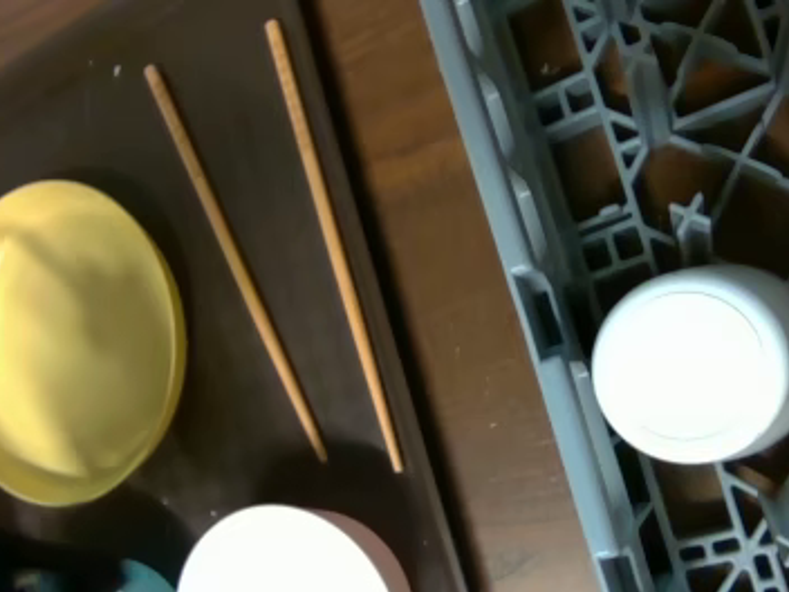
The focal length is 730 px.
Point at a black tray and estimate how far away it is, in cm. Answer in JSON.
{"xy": [59, 119], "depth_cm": 42.8}
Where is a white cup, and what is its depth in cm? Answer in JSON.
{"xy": [707, 371], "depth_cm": 21.0}
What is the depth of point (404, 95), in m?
0.352
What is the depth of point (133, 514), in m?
0.420
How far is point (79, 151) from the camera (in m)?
0.423
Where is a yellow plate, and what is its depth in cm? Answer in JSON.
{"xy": [59, 317], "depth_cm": 43.2}
